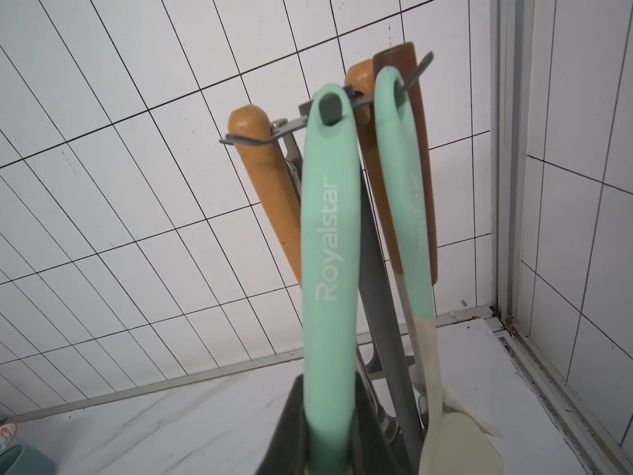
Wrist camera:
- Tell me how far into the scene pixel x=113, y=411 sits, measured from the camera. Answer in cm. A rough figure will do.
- 57 cm
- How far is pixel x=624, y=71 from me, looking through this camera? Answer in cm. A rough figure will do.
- 21 cm
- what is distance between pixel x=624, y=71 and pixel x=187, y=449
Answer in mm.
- 692 mm
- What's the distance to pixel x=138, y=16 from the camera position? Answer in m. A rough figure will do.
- 0.33 m
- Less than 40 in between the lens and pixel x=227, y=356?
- yes
